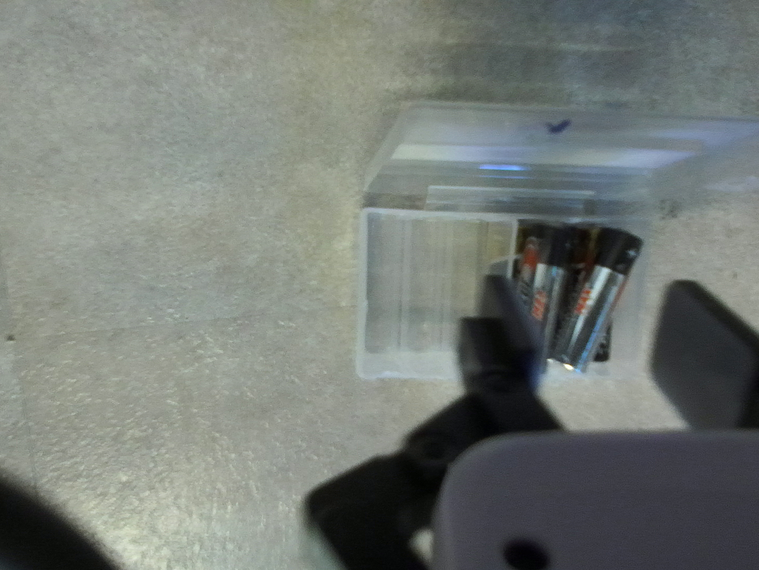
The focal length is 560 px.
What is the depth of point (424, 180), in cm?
20.3
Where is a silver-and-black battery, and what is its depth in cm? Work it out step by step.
Location: (618, 246)
Endpoints: (578, 292), (614, 307)
Size in pixels = √((614 - 578)² + (307 - 292)²) = 39 px
Actual size ≈ 1.3 cm
Depth = focal length × actual size / size in pixels = 560 × 1.3 / 39 = 18.7 cm
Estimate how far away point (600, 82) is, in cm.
20.7
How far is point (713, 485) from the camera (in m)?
0.07
